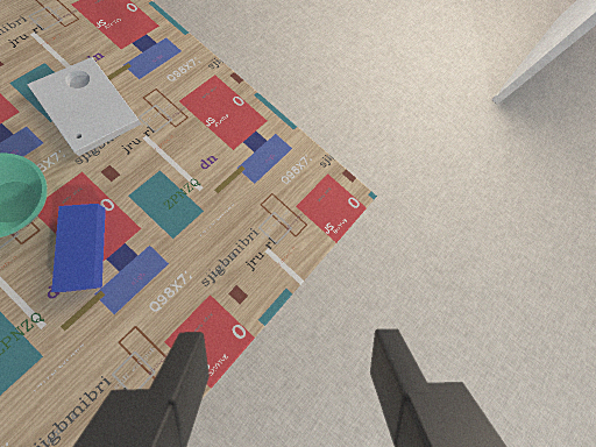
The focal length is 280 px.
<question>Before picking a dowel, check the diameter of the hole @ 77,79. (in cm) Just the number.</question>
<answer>2.4</answer>
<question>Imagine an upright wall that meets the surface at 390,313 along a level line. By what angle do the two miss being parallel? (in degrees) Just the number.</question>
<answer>90</answer>
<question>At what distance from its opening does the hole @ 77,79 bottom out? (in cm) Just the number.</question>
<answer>0.7</answer>
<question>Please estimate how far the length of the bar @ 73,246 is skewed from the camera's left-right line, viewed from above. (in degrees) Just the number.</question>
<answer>83</answer>
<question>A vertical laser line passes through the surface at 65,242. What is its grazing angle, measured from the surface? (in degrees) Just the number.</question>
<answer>90</answer>
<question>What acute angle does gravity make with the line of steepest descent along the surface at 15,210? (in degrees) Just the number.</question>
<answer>90</answer>
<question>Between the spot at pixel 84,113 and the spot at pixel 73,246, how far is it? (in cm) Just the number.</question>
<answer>14.5</answer>
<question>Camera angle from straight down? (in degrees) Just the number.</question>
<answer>17</answer>
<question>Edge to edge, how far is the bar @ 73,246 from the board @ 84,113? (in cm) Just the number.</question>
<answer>6.0</answer>
